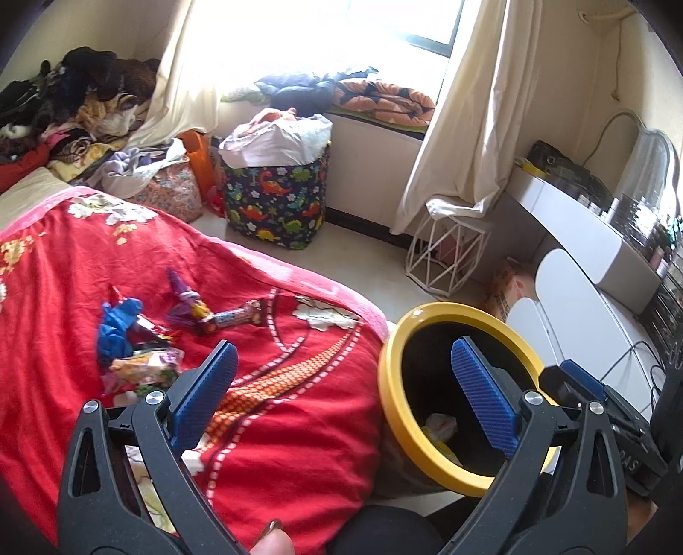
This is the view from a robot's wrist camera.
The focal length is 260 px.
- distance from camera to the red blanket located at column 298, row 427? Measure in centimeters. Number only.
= 19.1
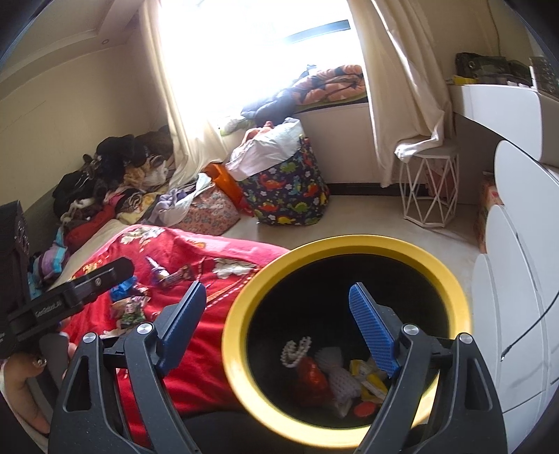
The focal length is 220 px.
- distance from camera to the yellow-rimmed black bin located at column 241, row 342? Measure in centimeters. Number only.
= 20.9
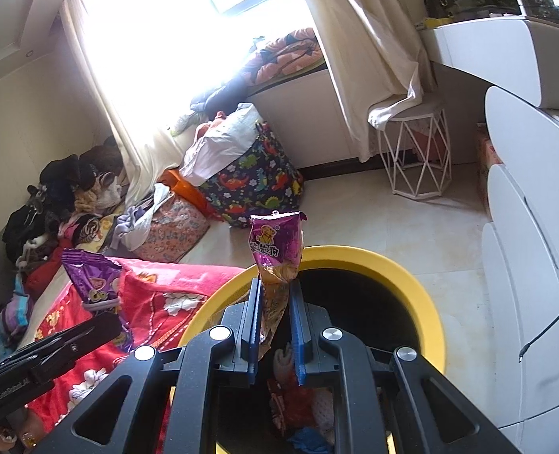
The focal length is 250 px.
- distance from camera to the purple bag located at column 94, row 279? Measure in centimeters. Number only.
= 12.7
